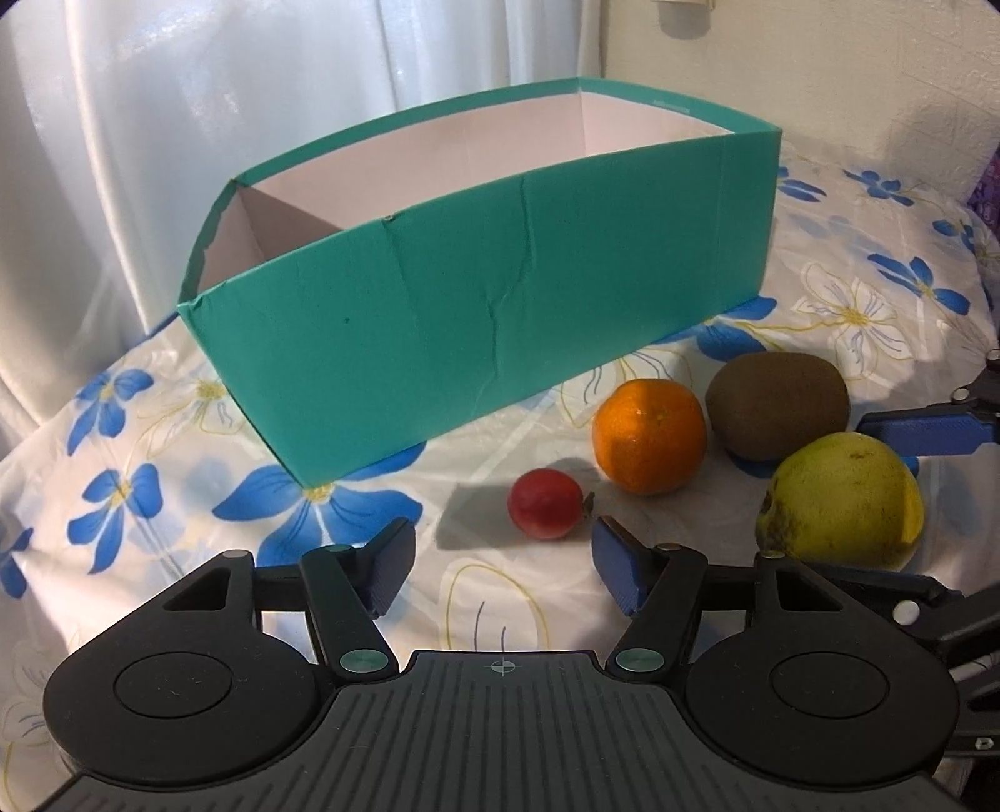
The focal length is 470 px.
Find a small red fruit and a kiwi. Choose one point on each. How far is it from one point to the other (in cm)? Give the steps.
Small red fruit: pixel (545, 503), depth ≈ 16.3 cm
Kiwi: pixel (778, 405), depth ≈ 15.6 cm
Gap in the image plane ≈ 9.7 cm
Depth gap = 16.3 - 15.6 = 0.7 cm
Straight-line distance = √(gap in the image plane² + depth gap²) = √(9.7² + 0.7²) = 9.7 cm
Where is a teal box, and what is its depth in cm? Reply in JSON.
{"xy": [500, 312], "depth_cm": 18.0}
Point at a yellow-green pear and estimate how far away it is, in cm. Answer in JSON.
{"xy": [840, 500], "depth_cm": 10.6}
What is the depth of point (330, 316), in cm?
15.0
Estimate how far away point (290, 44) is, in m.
0.29
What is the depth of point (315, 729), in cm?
4.6
